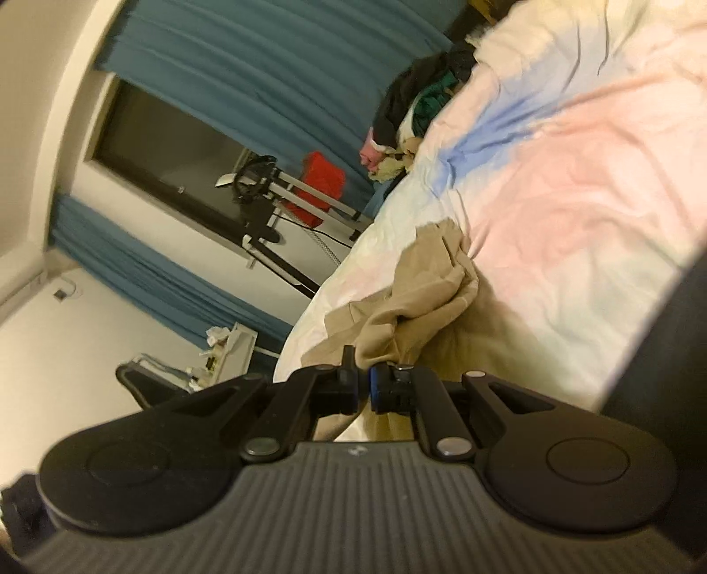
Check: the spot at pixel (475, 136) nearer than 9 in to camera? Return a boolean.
False
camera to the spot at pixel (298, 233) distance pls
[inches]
74.3 in.
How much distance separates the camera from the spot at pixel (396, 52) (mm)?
1420 mm.
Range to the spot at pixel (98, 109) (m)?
1.396 m.
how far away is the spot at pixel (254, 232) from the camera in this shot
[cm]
185.2 cm.
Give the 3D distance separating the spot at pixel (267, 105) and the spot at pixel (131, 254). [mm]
1272 mm.
